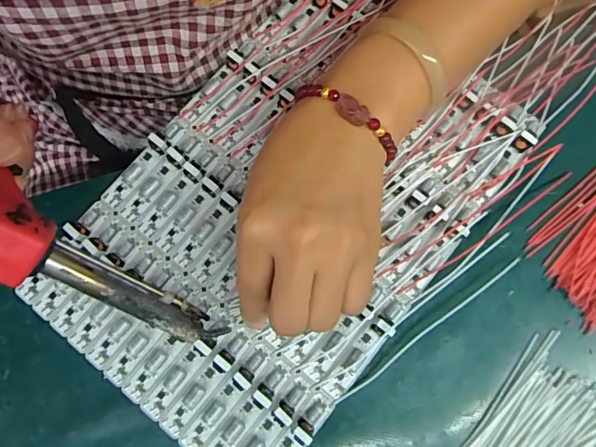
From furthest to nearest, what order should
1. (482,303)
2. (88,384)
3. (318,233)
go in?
1. (482,303)
2. (88,384)
3. (318,233)

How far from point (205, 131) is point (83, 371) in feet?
0.548

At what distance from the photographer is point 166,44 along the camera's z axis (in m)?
0.265

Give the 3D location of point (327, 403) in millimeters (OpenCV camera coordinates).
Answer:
(17, 106, 267)

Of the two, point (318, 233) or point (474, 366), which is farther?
point (474, 366)

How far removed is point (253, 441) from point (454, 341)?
0.135 meters

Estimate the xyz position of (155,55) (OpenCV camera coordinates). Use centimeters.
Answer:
(-8.9, -10.5, 26.8)

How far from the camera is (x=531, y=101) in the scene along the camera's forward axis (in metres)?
0.304

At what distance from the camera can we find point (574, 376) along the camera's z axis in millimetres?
276

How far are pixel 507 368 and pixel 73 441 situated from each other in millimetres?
261

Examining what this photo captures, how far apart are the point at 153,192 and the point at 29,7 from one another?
0.391ft

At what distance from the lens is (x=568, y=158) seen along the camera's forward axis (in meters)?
0.308

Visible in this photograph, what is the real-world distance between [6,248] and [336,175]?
0.479 feet

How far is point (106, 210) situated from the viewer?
278 millimetres

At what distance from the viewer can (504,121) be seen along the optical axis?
0.964 feet

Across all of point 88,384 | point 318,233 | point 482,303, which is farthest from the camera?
point 482,303

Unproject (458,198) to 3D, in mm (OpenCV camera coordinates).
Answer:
(103, -17, 293)

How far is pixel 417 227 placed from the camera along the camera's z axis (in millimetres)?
288

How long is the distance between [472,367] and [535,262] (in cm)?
8.0

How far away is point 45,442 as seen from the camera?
0.254 metres

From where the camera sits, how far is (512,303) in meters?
0.287

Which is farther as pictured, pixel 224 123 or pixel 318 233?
pixel 224 123
